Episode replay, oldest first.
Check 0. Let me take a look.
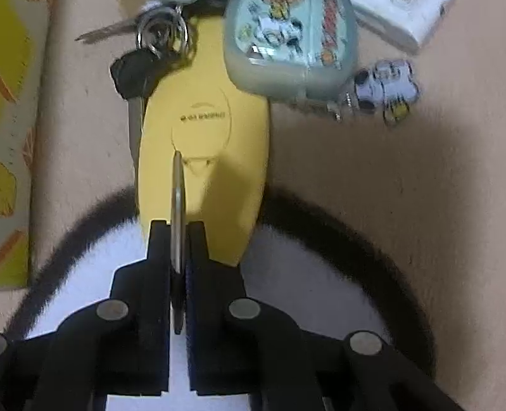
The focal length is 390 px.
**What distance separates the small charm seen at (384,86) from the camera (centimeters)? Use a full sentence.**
Relative to the camera, the small charm seen at (384,86) sits at a depth of 15.7 centimeters.

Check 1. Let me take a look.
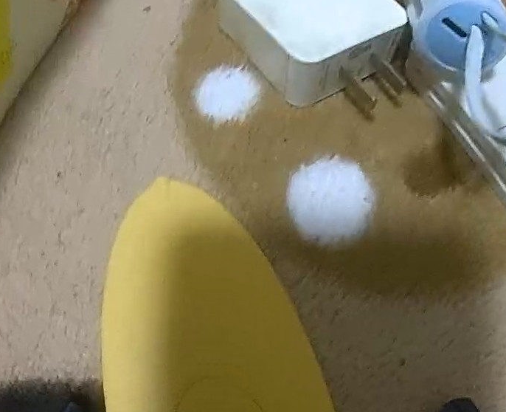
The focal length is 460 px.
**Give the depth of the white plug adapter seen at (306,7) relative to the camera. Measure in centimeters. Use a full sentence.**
The white plug adapter seen at (306,7) has a depth from the camera of 13.1 centimeters.

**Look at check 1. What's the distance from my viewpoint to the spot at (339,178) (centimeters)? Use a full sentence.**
The distance from the camera to the spot at (339,178) comes out to 12.9 centimeters.

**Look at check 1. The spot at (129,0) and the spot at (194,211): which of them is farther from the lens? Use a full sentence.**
Seen from the camera, of the spot at (129,0) and the spot at (194,211) the further one is the spot at (129,0).

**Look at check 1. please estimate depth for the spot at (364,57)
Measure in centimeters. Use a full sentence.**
The range from the camera to the spot at (364,57) is 13.2 centimeters.

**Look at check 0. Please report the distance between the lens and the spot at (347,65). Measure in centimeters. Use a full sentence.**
The spot at (347,65) sits 14.2 centimeters from the camera.

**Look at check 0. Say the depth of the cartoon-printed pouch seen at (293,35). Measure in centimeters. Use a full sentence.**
The distance from the camera to the cartoon-printed pouch seen at (293,35) comes out to 14.2 centimeters.

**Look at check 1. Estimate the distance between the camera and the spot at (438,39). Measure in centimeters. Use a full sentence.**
Along the camera's viewing axis, the spot at (438,39) is 11.4 centimeters out.

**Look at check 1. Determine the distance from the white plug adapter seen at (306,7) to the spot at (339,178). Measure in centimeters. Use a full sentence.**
As the crow flies, the white plug adapter seen at (306,7) to the spot at (339,178) is 5.4 centimeters.

